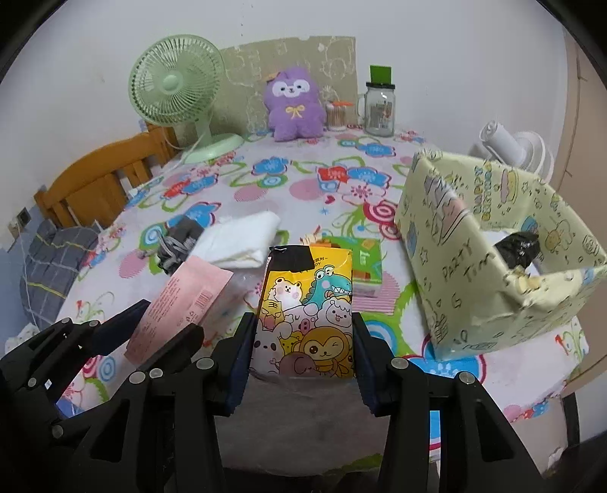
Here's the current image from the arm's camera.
Question: In this picture, how far from the camera is the cartoon pack at (307,311)? I need it in cm. Round it.
Answer: 11 cm

Question: Tell me the distance from the camera to the yellow box at (489,262). I need it in cm. Round it.
Answer: 9 cm

Question: From where this photo was taken, how far away is point (220,336)? I need it in cm. Round it.
Answer: 18 cm

Question: Tell me how far it is between the yellow box at (489,262) and point (220,336). I need it in cm. Round it.
Answer: 20 cm

Question: Which is at less depth: point (175,90) or point (436,178)?
Answer: point (436,178)

Question: Tell me how far into the scene point (226,92) sits, measured from the camera. I need it in cm. Round it.
Answer: 52 cm

Question: Is it point (114,192) or point (469,293) that's farther from the camera?
Answer: point (114,192)

